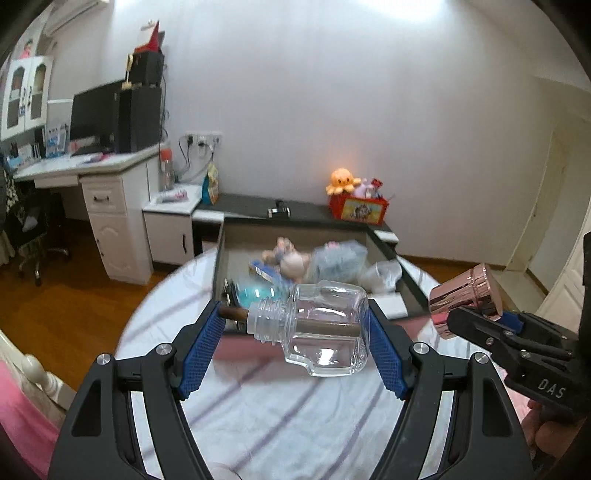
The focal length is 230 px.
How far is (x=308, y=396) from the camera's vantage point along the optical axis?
0.196 m

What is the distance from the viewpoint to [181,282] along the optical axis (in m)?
0.305

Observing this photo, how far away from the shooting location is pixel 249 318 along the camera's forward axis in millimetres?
99

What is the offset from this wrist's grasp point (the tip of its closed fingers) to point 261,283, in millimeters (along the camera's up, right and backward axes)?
(-24, -41, -197)

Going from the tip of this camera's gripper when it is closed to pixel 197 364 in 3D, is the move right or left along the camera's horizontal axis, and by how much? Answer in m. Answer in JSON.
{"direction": "left", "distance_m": 0.036}

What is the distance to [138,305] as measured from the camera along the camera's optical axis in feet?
3.347

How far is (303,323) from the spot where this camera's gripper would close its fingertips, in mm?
30

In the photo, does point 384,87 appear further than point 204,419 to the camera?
Yes

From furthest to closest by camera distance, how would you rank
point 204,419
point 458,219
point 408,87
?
point 458,219 → point 408,87 → point 204,419

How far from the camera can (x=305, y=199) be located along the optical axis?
1.489m

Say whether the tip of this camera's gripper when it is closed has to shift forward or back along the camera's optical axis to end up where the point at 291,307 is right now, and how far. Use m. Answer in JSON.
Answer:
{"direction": "back", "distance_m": 0.024}

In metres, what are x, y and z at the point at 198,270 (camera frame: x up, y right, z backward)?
(-0.043, -0.144, -0.334)

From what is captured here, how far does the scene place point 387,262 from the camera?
33.6 cm

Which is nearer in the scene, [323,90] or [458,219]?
[323,90]

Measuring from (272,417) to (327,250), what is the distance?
0.772 feet

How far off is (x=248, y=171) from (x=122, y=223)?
2.680ft

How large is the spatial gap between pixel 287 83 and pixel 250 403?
1.421 meters

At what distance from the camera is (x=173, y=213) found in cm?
107.1

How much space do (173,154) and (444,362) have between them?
61.37 inches

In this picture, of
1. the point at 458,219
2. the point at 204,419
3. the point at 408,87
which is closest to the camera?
the point at 204,419

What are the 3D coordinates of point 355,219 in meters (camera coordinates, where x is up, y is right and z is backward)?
(0.141, 0.400, -1.347)

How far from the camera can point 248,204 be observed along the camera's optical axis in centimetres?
134.1

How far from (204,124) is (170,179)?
0.400 metres

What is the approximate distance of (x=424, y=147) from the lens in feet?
4.309

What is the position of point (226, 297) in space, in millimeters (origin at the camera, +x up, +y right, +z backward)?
(-71, -83, -285)

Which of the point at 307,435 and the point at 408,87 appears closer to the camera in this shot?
the point at 307,435

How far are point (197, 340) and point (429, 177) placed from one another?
1.816m
